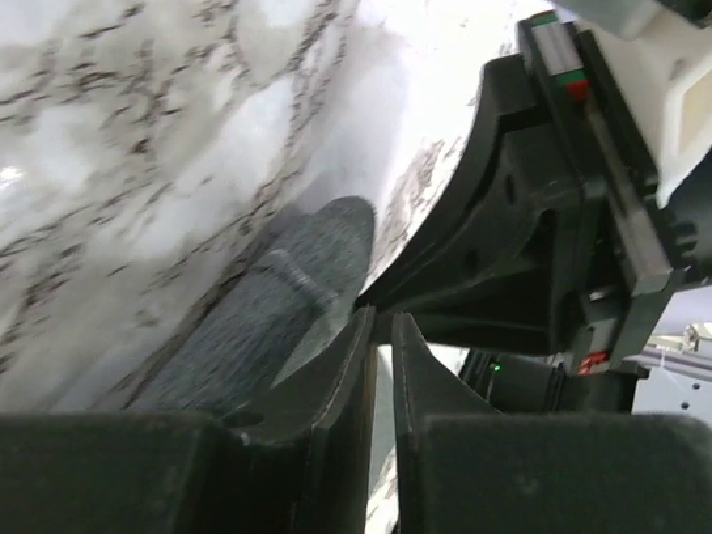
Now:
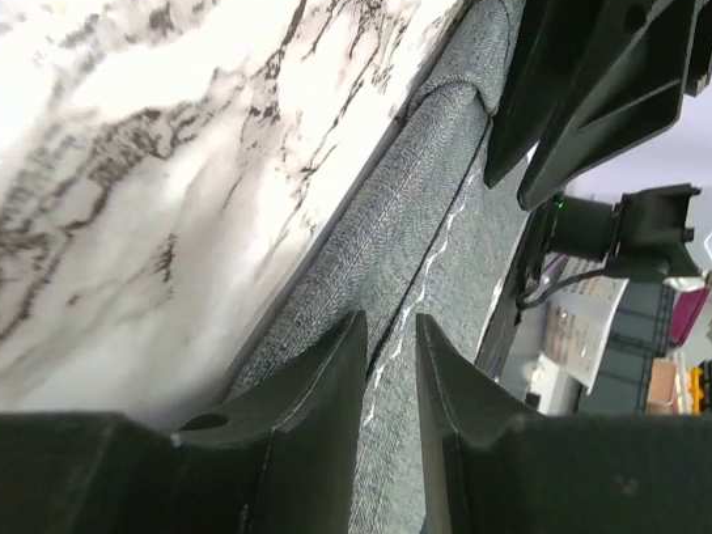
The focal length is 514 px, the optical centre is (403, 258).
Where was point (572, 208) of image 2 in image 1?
[510, 371]
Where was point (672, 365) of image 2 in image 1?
hidden
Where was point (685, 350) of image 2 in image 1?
hidden
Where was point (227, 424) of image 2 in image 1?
on the gripper
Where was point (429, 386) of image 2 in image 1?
on the gripper
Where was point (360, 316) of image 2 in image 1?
moved
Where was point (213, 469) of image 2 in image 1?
on the gripper
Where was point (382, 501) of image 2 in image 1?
out of view
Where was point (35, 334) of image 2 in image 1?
out of view
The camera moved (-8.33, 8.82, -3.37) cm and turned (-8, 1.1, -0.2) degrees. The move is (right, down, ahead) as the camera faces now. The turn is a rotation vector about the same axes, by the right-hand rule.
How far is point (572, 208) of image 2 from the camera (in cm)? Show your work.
Same point in image 1: (510, 371)
Lens distortion: small
With the camera's turn undone = (510, 371) rotated by (8, -1.1, 0.2) degrees = (497, 298)
Parallax in y = 298 - 208 = 90 px
Pixels from centre = 298 - 258 = 40 px
Depth = (focal length * move down - pixels from centre * move ahead) / parallax = (514 * 8.82 - 40 * (-3.37)) / 90 = (4533.48 - (-134.8)) / 90 = 4668.28 / 90 = 51.9 cm
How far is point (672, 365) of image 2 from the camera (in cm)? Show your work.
Same point in image 1: hidden, so can't triangulate
Depth ≈ 236.4 cm
